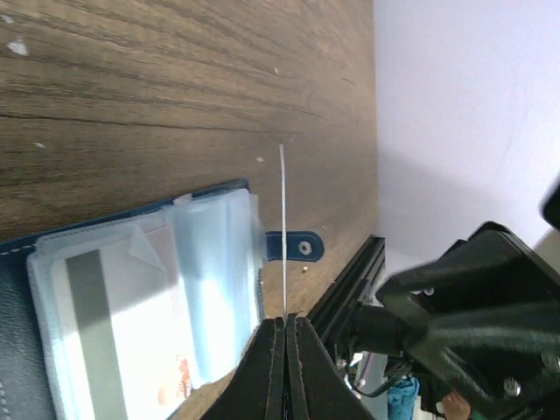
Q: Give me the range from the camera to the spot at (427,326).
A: 13cm
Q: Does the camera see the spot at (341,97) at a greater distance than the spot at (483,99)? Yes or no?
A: No
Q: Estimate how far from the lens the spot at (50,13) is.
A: 12cm
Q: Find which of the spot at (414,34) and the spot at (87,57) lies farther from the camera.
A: The spot at (414,34)
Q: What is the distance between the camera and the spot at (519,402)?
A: 15cm
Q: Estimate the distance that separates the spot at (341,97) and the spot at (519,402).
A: 37cm
